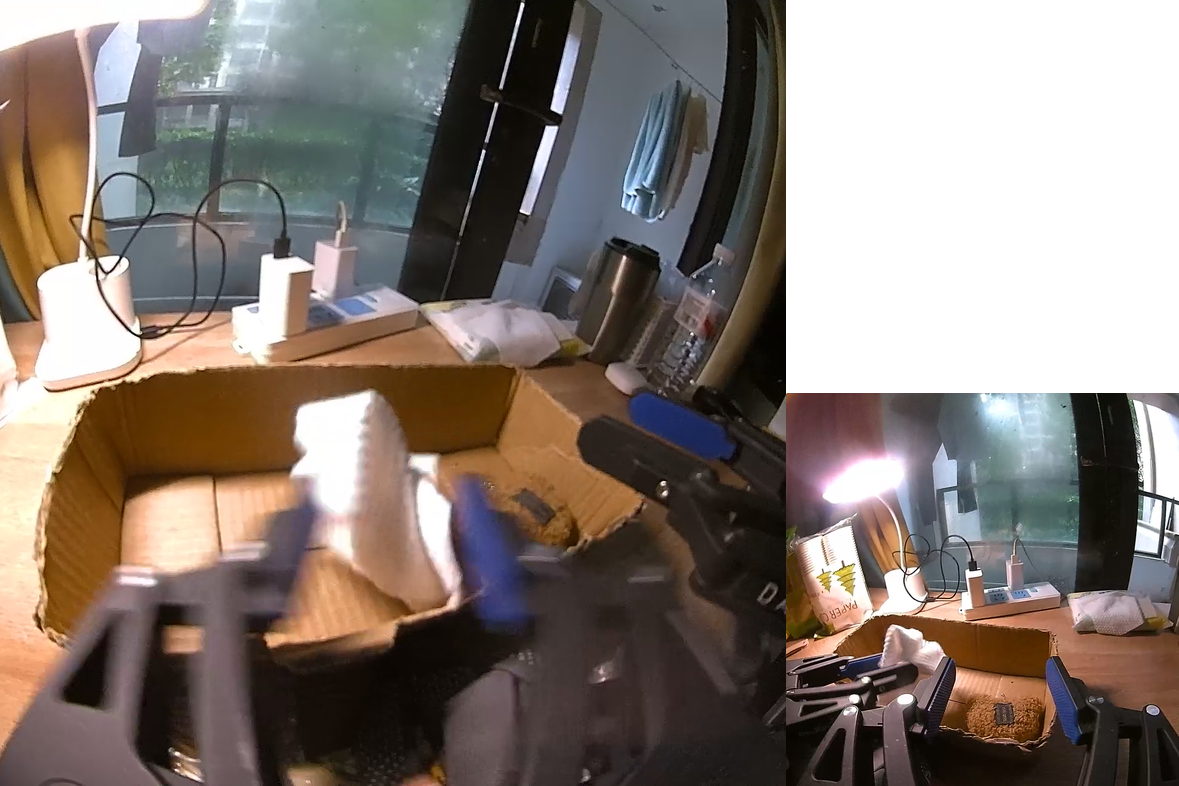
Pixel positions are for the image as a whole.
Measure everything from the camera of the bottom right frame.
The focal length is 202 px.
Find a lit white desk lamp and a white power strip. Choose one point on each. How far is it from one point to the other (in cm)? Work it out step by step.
Lit white desk lamp: pixel (895, 584), depth ~ 40.0 cm
White power strip: pixel (1010, 598), depth ~ 37.7 cm
Offset in the image plane ~ 25.2 cm
Depth offset = 40.0 - 37.7 = 2.3 cm
Total distance = sqrt(offset in the image plane**2 + depth offset**2) = sqrt(25.2**2 + 2.3**2) = 25.3 cm
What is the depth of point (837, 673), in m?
0.13
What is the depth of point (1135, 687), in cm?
20.1
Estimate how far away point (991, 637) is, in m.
0.23
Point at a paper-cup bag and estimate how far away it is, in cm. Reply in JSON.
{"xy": [836, 582], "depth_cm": 30.4}
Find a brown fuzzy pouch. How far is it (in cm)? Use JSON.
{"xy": [1003, 715], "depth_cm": 15.9}
